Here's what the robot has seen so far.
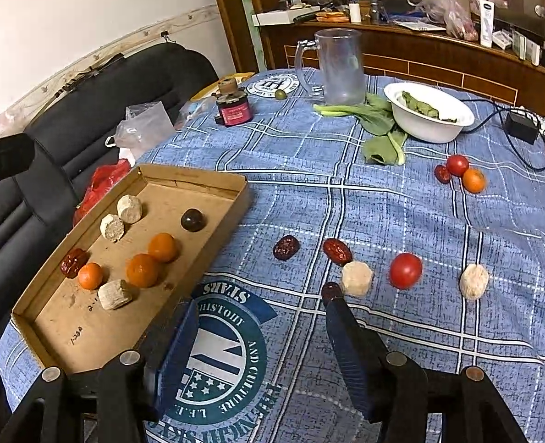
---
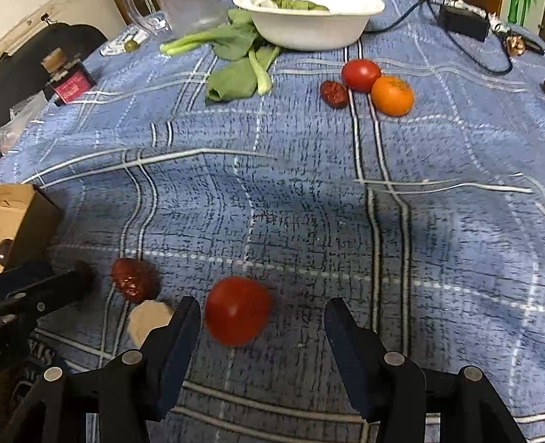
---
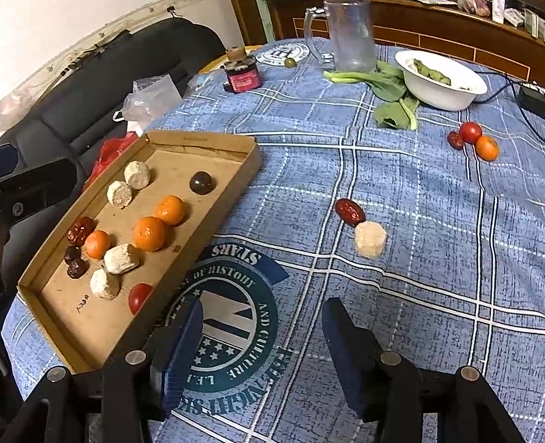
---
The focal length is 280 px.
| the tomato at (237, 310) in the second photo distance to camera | 0.11 m |
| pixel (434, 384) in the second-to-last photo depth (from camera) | 0.06 m |
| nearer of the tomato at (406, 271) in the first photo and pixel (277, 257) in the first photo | The tomato at (406, 271) in the first photo |
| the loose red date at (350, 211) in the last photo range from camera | 0.25 m |
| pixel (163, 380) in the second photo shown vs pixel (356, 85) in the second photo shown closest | Pixel (163, 380) in the second photo shown |
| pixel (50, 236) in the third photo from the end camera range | 0.83 m |
